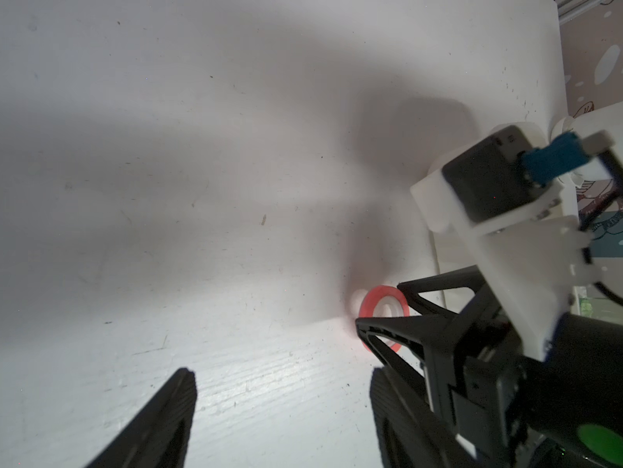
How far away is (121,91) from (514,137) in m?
0.211

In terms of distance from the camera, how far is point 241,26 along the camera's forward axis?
191 millimetres

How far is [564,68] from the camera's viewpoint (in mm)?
623

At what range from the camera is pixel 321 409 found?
0.211 metres

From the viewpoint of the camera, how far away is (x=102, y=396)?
13.3 centimetres

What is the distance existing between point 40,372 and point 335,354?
0.187m

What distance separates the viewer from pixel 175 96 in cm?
16.2

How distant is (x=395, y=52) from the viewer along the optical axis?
0.947 feet

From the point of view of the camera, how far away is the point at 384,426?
0.295ft

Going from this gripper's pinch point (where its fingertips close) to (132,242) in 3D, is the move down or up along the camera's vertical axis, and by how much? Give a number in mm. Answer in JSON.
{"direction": "up", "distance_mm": 44}

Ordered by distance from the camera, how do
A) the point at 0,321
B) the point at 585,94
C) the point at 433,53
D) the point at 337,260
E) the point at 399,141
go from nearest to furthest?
the point at 0,321
the point at 337,260
the point at 399,141
the point at 433,53
the point at 585,94

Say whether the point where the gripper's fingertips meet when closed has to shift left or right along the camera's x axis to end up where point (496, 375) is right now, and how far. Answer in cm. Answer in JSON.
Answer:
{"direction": "right", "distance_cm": 9.3}

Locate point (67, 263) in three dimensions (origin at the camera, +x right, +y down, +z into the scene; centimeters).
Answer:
(-13.0, 1.5, 12.7)

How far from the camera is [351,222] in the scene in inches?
9.41

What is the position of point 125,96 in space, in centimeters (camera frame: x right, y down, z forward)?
(-11.2, -7.8, 14.6)

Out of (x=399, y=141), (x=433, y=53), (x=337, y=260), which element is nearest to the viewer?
(x=337, y=260)

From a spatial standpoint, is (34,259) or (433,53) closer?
(34,259)

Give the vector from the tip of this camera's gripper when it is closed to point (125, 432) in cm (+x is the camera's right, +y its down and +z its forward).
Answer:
(-3.7, -0.2, -3.3)

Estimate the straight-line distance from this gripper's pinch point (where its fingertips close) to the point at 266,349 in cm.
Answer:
9.9

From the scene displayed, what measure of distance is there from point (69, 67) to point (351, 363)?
27.3 cm

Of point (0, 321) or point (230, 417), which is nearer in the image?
point (0, 321)

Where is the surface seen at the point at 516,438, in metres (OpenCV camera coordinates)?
(0.092, 0.087, 0.131)

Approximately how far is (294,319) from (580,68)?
2.671 ft

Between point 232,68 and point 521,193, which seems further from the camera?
point 232,68

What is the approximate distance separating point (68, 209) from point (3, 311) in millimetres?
53

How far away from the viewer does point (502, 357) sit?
13.8 cm

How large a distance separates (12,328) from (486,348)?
0.788 feet
